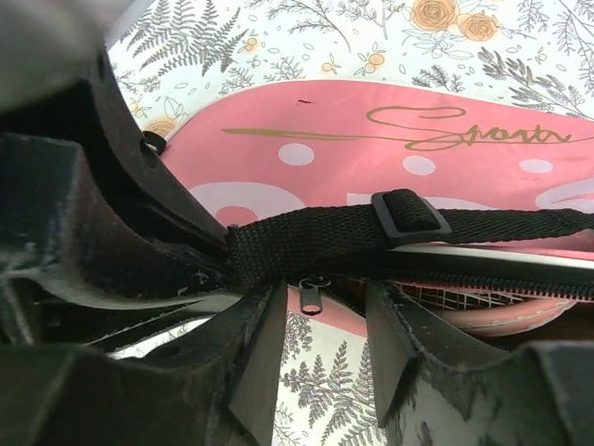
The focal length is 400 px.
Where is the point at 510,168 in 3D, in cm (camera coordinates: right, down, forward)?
(13.3, -3.4, 24.1)

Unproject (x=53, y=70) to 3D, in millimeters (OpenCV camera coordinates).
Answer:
(-39, -24, 67)

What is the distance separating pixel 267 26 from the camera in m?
0.373

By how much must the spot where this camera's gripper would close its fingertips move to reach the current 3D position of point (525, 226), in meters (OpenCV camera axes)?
(0.088, -0.019, 0.016)

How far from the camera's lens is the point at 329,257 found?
4.97 inches

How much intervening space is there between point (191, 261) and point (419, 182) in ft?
0.526

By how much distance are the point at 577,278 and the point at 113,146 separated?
0.137 meters

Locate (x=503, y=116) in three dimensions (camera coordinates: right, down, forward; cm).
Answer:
(14.8, -7.6, 27.6)

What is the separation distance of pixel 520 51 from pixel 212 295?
1.041 ft

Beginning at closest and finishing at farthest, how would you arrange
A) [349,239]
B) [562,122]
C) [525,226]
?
[349,239]
[525,226]
[562,122]

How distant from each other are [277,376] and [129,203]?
6.6 cm

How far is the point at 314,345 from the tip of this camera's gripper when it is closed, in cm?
15.1

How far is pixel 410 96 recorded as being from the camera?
293 millimetres

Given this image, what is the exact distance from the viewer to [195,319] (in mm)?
156

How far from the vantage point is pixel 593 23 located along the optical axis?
301 millimetres

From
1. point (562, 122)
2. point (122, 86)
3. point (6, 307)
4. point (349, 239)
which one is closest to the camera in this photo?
point (6, 307)

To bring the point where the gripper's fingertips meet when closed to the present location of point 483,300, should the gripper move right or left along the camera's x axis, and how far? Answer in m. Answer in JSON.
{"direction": "right", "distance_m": 0.064}

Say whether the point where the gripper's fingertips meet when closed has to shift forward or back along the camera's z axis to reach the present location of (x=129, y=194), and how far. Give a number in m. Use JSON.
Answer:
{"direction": "back", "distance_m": 0.047}

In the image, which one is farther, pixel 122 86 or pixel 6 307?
pixel 122 86

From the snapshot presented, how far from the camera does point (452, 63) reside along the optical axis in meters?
0.319

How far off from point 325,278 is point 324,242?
1.6 cm

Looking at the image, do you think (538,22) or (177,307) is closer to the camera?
(177,307)

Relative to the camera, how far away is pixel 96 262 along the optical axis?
7.4 centimetres

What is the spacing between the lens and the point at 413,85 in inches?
12.66

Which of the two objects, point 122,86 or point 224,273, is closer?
point 224,273

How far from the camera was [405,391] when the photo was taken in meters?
0.075
